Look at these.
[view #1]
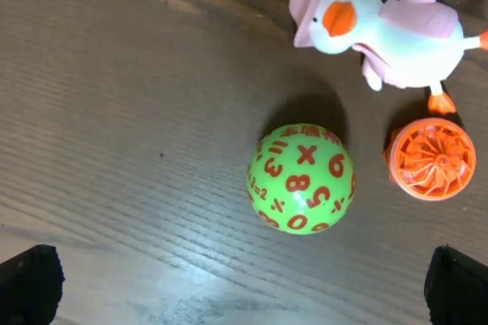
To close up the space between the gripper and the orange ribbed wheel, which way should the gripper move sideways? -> right
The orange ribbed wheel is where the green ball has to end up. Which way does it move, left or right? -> right
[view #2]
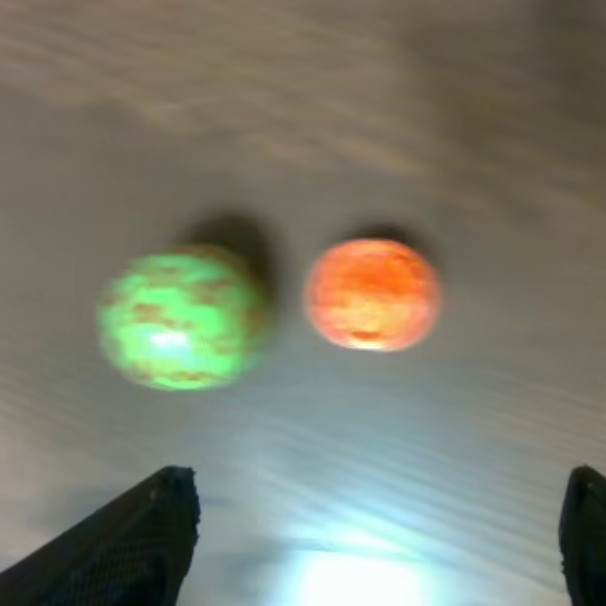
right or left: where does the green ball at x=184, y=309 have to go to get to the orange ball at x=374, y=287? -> right
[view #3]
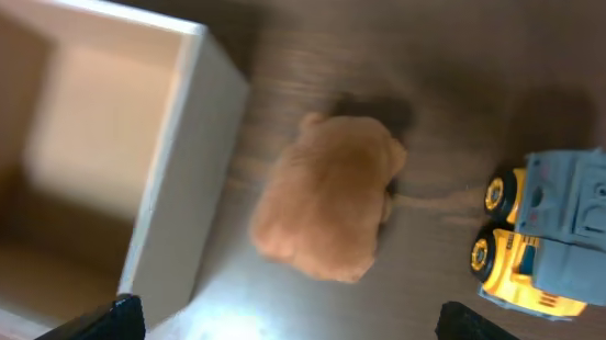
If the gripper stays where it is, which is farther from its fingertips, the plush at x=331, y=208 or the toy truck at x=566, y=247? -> the toy truck
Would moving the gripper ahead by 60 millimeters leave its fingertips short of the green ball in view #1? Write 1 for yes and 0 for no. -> 1
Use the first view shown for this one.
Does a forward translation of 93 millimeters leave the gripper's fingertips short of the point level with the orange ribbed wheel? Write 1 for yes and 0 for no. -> 1
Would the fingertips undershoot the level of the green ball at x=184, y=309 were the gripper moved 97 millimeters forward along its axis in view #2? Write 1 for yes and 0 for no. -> 1
